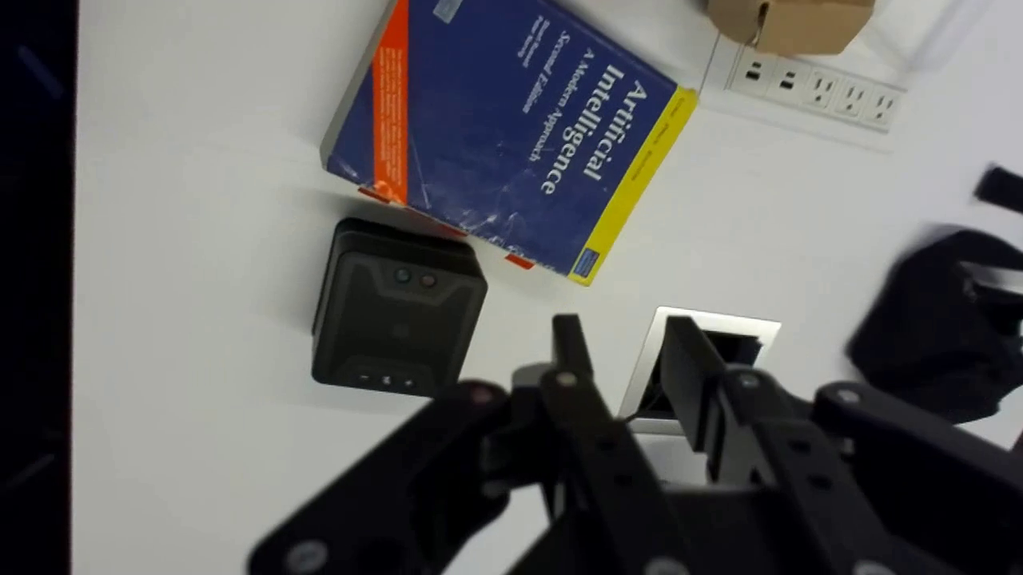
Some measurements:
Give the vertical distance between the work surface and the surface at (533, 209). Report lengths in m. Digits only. 0.042
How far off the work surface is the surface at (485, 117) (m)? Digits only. 0.039
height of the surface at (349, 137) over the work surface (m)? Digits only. 0.047
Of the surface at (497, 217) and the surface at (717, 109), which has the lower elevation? surface at (717, 109)
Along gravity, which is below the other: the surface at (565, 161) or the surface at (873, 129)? surface at (873, 129)
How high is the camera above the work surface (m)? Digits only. 0.483
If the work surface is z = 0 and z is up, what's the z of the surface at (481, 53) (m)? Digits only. 0.035
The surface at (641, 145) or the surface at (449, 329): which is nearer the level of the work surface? surface at (641, 145)
